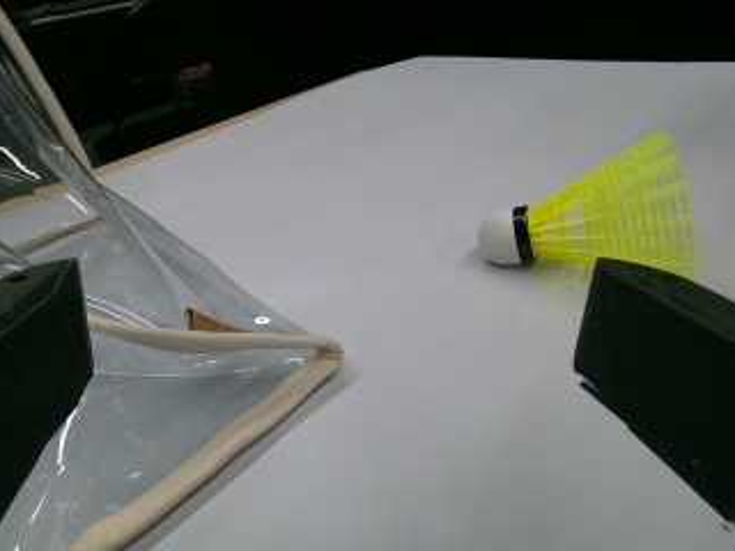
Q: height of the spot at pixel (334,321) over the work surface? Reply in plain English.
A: It's 0.0 cm up.
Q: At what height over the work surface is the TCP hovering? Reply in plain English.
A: I'd estimate 7.2 cm.
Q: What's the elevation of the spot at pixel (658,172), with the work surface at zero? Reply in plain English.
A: Its height is 5.0 cm.
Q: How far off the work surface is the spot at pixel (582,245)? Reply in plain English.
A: It's 2.1 cm up.
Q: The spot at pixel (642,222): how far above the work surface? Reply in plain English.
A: It's 3.4 cm up.
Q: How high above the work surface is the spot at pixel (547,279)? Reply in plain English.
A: It's 0.0 cm up.
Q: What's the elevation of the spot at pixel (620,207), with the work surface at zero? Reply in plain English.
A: It's 3.7 cm up.
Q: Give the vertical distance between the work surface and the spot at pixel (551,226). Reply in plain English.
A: It's 2.6 cm up.
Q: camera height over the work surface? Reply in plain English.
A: The camera is at 14.0 cm.
